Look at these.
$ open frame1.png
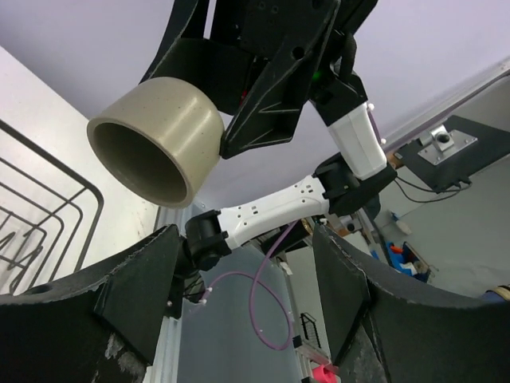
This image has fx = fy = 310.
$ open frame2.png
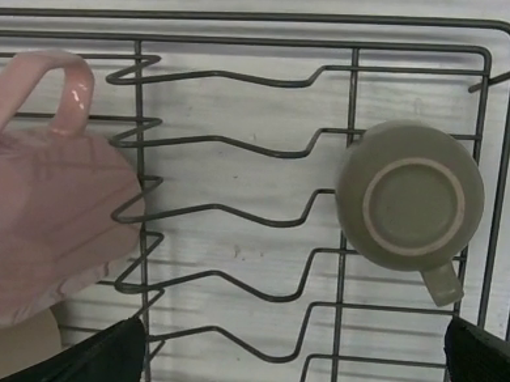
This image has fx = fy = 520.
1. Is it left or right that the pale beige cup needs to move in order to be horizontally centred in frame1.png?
right
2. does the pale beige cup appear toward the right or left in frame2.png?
right
